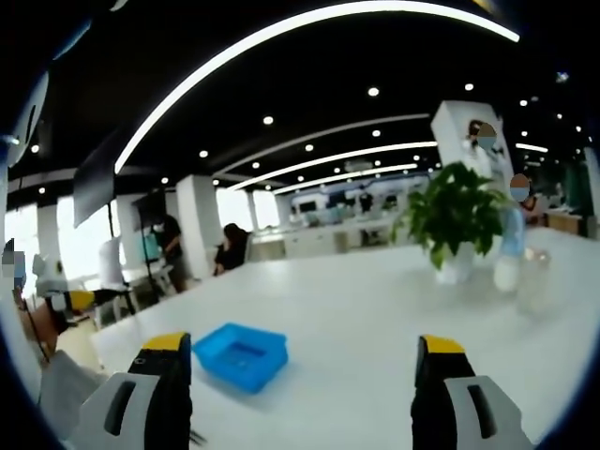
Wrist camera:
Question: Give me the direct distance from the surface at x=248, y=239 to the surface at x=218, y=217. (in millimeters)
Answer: 2620

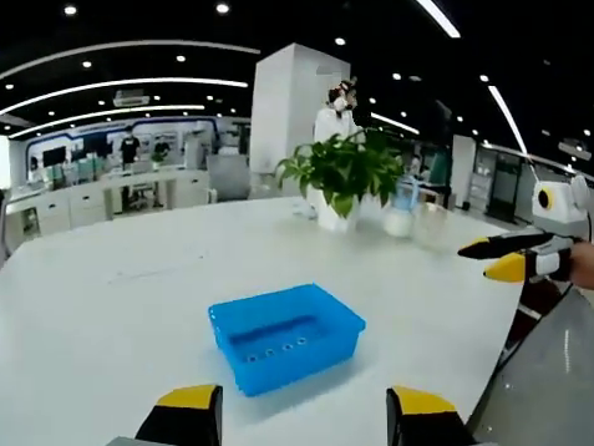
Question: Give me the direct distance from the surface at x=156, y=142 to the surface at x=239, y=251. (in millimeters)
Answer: 4810

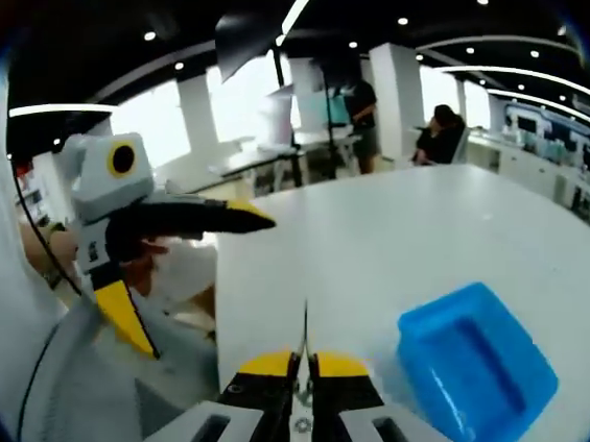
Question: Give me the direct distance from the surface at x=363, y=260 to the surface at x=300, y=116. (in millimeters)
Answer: 4085

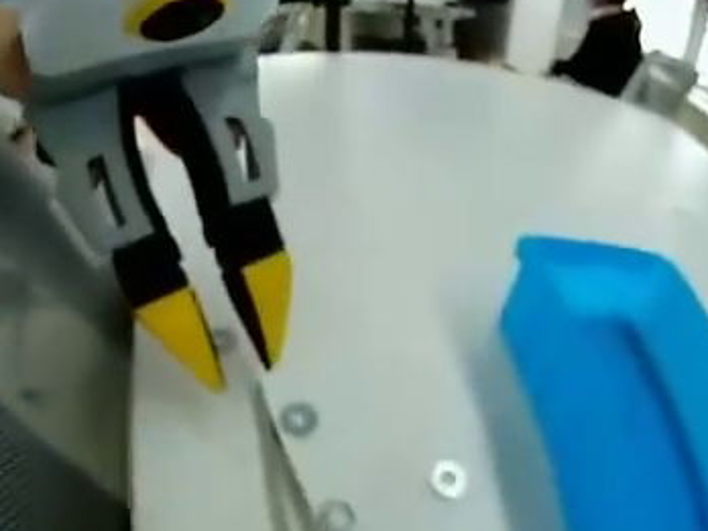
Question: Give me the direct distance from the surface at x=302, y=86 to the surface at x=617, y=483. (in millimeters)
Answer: 518

